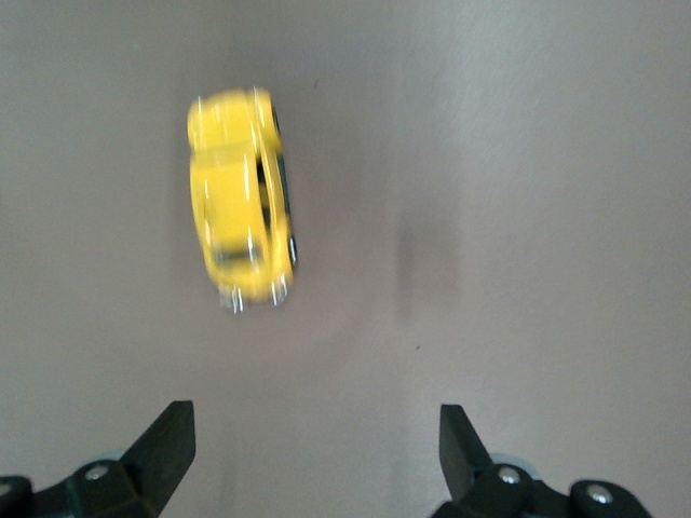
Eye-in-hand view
### Say the depth of the car at (x=242, y=214). [millimeters]
187 mm

### How far back is pixel (x=82, y=287) relative to pixel (x=626, y=393), as seen by the camera, in millimeters?
37 mm

### ok so pixel (x=53, y=207) and pixel (x=626, y=487), which one is further away from the camera in this shot
pixel (x=53, y=207)

### How far does pixel (x=46, y=384) lie from the point of view of this shot, in millimeters?
258 mm

### need distance pixel (x=626, y=393) to the car at (x=242, y=214)
[millimeters]
216 mm

### What's the as-the-crow-flies distance from pixel (x=46, y=384) to pixel (x=53, y=207), in millimeters?
110 mm

### Checking: how far is pixel (x=244, y=377) from my camera right now, in millimeters?
243 mm

